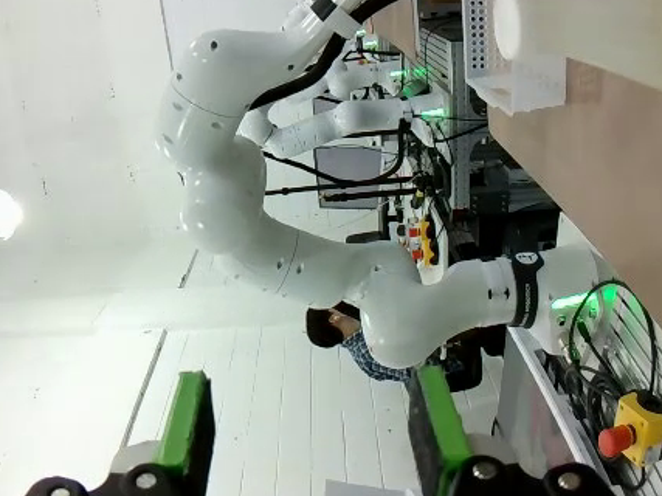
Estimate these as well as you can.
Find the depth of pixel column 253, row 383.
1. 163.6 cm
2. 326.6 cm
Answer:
2
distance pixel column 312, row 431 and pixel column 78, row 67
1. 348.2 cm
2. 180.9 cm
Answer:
1
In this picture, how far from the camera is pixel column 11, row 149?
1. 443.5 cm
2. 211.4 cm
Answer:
1
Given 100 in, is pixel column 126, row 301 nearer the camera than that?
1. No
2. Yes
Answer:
1
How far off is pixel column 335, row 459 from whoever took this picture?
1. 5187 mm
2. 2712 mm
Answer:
2
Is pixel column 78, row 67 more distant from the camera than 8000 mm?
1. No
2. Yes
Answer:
1
